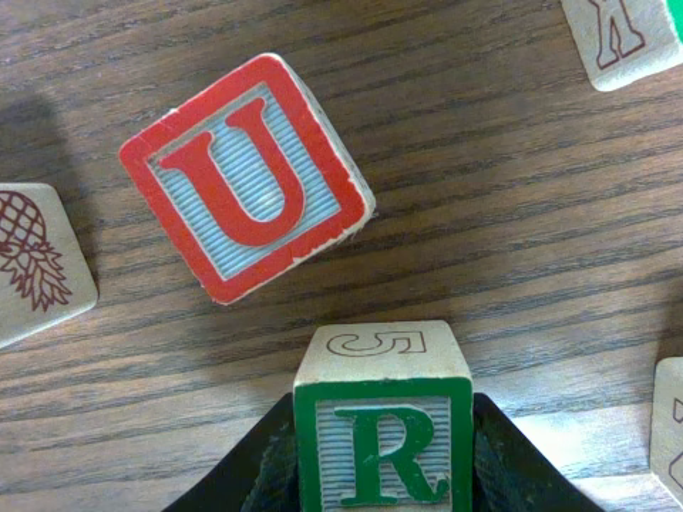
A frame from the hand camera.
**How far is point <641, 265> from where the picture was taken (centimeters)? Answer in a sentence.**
The camera is 9.7 centimeters from point <641, 265>.

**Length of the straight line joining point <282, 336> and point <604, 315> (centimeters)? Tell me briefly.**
Approximately 7.3 centimeters.

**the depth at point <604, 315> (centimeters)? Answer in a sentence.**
The camera is 9.9 centimeters from point <604, 315>.

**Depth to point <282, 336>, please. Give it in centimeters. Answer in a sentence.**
It's about 10.7 centimeters away.

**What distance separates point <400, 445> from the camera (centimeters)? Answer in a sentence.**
That's 7.4 centimeters.

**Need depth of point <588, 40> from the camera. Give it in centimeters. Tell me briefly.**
Roughly 8.6 centimeters.

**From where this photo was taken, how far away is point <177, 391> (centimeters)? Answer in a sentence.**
It's about 11.2 centimeters away.

